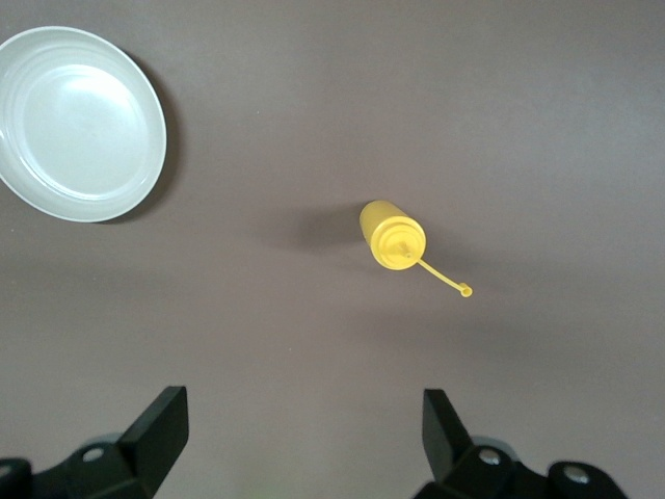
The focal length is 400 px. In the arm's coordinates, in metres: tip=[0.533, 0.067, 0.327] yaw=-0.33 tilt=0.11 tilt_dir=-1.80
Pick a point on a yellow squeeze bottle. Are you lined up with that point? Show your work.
Yellow squeeze bottle: at (393, 236)
Where the gripper would land: (320, 238)
Error right in the picture ≈ 0.064 m
Error up in the picture ≈ 0.030 m
Picture right, in the arm's axes = (cos(yaw), sin(yaw)) = (cos(-0.33), sin(-0.33)) = (0.946, -0.324)
Picture up, in the arm's axes = (-sin(yaw), cos(yaw)) = (0.324, 0.946)
Move = error right * picture right + error up * picture up = 0.064 * (0.946, -0.324) + 0.030 * (0.324, 0.946) = (0.070, 0.008) m
Target = tip + move = (0.533, 0.067) + (0.070, 0.008) = (0.603, 0.075) m
Distance to move = sqrt(0.070^2 + 0.008^2) = 0.070 m
Lined up (within 0.02 m)? 0.070 >= 0.02, so no
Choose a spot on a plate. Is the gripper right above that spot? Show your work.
Plate: at (84, 127)
Where the gripper would land: (320, 238)
Error right in the picture ≈ -0.258 m
Error up in the picture ≈ 0.134 m
Picture right, in the arm's axes = (cos(yaw), sin(yaw)) = (cos(-0.33), sin(-0.33)) = (0.946, -0.324)
Picture up, in the arm's axes = (-sin(yaw), cos(yaw)) = (0.324, 0.946)
Move = error right * picture right + error up * picture up = -0.258 * (0.946, -0.324) + 0.134 * (0.324, 0.946) = (-0.201, 0.210) m
Target = tip + move = (0.533, 0.067) + (-0.201, 0.210) = (0.332, 0.277) m
Distance to move = sqrt((-0.201)^2 + 0.210^2) = 0.291 m
Lined up (within 0.02 m)? 0.291 >= 0.02, so no
